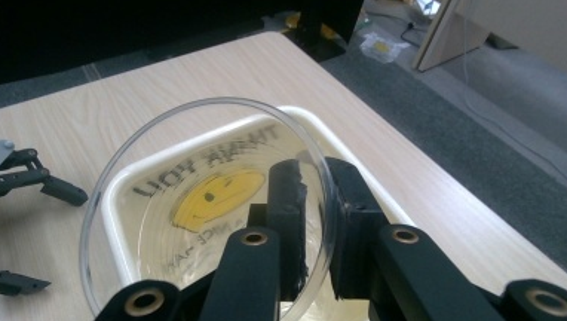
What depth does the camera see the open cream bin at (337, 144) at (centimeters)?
22.8 centimeters
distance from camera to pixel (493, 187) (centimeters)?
123.3 centimeters
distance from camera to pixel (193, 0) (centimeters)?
114.7 centimeters
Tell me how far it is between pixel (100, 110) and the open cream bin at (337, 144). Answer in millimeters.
355 millimeters
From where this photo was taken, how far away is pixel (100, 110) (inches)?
17.0 inches
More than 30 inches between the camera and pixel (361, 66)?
yes
